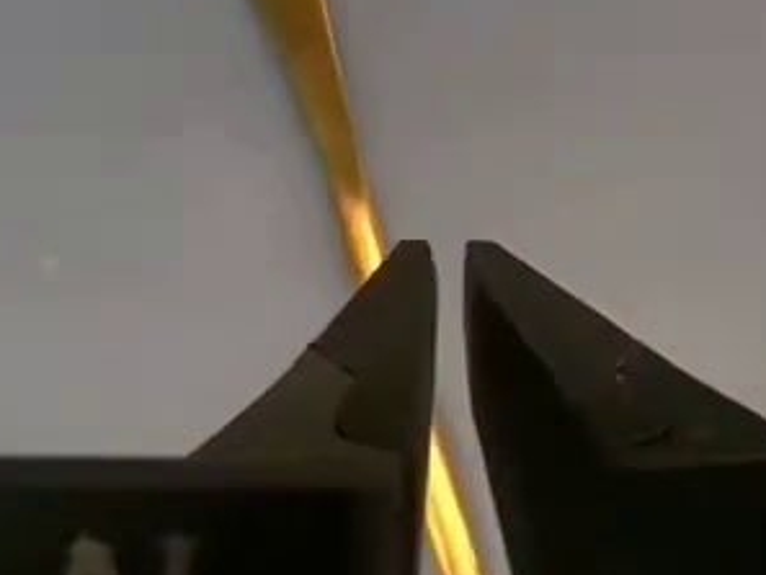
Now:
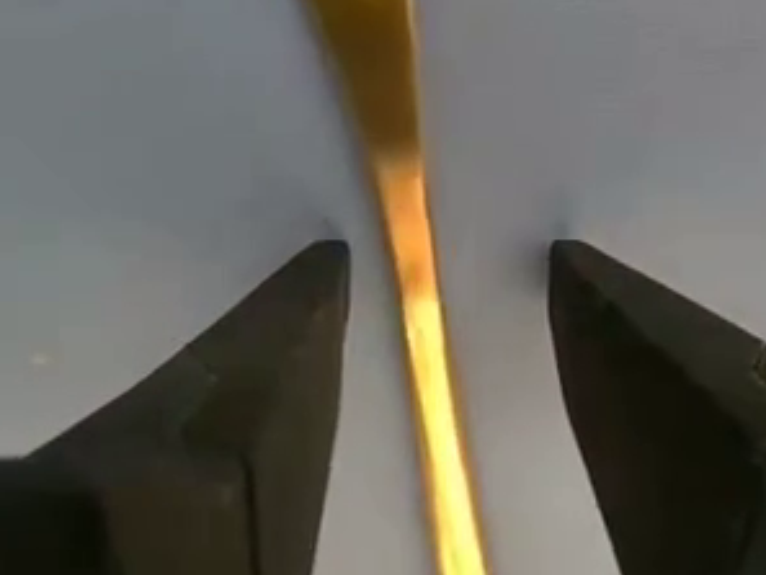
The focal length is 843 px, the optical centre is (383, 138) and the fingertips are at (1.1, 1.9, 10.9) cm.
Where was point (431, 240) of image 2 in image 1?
[354, 140]
